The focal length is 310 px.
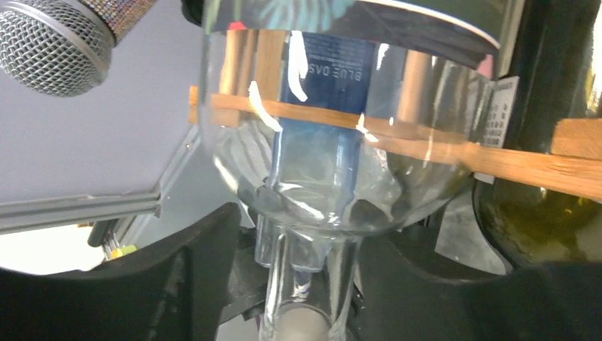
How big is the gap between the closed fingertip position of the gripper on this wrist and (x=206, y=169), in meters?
0.409

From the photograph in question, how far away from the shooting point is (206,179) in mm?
524

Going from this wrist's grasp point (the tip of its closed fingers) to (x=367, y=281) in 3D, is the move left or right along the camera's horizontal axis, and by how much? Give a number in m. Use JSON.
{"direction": "right", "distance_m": 0.026}

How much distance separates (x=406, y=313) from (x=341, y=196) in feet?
0.099

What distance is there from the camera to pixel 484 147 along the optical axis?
0.324ft

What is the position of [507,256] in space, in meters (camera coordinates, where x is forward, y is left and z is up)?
(0.137, -0.091, -0.039)

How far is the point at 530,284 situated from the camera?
0.106 ft

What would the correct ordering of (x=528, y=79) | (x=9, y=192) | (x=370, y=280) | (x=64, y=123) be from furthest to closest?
(x=9, y=192) → (x=64, y=123) → (x=528, y=79) → (x=370, y=280)

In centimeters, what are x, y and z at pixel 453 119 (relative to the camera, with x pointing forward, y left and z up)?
(7.5, -3.6, 1.2)

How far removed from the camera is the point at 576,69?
106mm

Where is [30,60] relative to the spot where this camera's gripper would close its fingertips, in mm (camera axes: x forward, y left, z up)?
(3, 132, 73)

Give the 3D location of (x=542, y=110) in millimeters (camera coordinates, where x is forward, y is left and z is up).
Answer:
(113, -88, 22)

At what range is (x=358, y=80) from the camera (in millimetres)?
67

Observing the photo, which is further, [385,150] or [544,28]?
[544,28]

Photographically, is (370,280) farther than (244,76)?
Yes

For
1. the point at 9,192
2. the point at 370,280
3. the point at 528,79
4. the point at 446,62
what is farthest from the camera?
the point at 9,192

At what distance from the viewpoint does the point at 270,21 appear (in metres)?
0.067

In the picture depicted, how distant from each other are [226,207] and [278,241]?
0.118 ft

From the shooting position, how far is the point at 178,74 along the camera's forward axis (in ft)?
1.468

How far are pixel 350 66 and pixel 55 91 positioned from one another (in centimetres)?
17.6

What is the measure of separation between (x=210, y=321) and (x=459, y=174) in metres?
0.093

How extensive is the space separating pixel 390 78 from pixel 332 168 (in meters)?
0.025

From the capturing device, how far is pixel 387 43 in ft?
0.207

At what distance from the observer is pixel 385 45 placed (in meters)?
0.063

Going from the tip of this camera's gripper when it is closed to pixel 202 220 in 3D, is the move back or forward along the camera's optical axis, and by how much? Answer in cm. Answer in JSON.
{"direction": "back", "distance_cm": 3.4}

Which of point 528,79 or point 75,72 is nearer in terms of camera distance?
point 528,79

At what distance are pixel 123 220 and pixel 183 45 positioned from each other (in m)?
0.480
